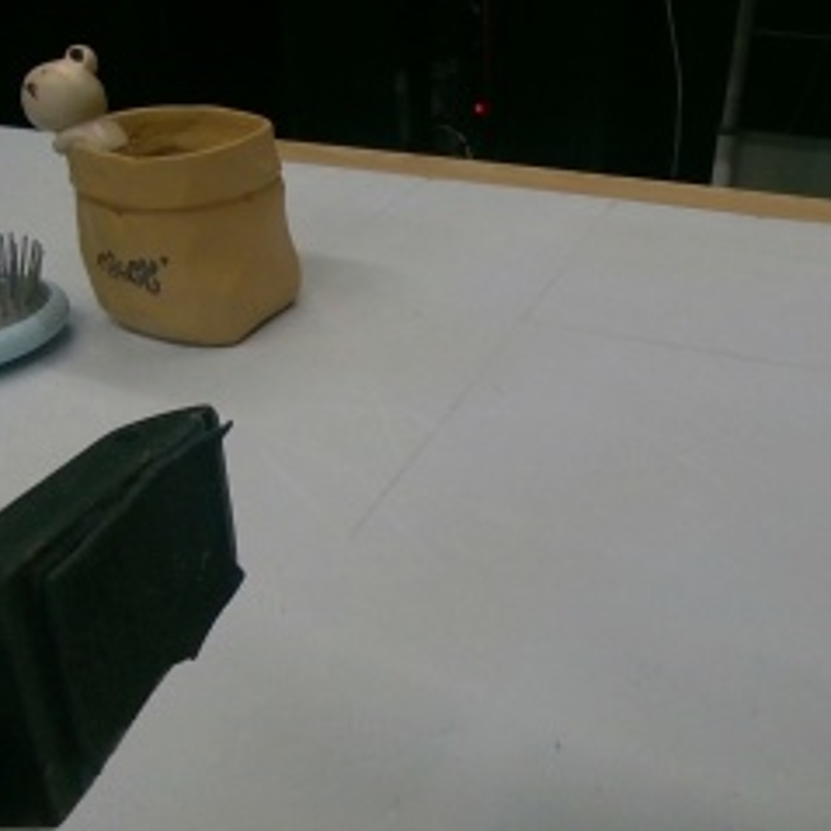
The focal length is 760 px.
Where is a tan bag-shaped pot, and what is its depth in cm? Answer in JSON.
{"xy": [179, 196], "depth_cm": 26.7}
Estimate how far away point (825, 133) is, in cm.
156.6
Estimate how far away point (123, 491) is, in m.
0.069
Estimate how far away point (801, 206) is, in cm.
47.2
